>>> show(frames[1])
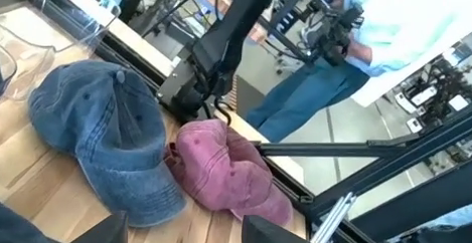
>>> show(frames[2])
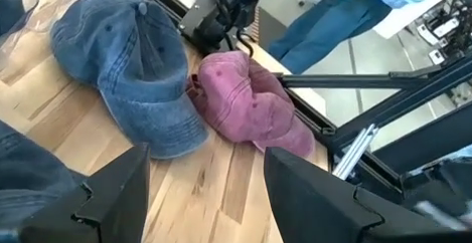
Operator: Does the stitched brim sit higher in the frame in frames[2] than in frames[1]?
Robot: Yes
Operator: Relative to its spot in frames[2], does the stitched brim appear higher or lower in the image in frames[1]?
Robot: Lower
